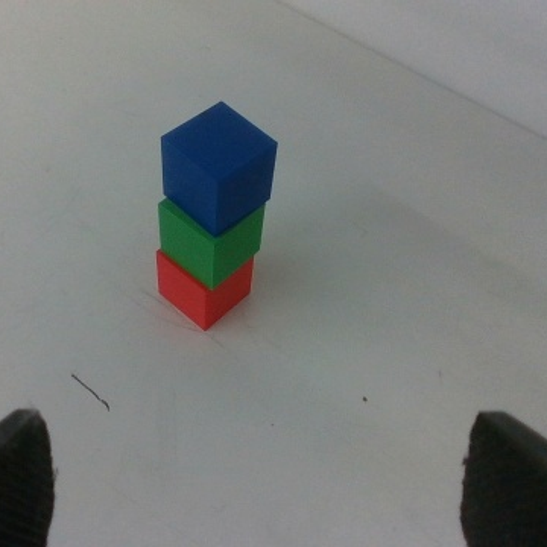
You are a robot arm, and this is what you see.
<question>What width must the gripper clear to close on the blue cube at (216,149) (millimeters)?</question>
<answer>Probably around 71 millimeters.</answer>
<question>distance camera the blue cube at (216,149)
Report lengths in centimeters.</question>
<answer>It's 39.0 centimeters away.</answer>
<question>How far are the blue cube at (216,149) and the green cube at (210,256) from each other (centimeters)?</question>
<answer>Straight line: 7.4 centimeters.</answer>
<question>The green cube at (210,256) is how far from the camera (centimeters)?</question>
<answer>That's 43.4 centimeters.</answer>
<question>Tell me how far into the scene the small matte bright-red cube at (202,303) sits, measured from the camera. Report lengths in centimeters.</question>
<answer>The depth is 48.3 centimeters.</answer>
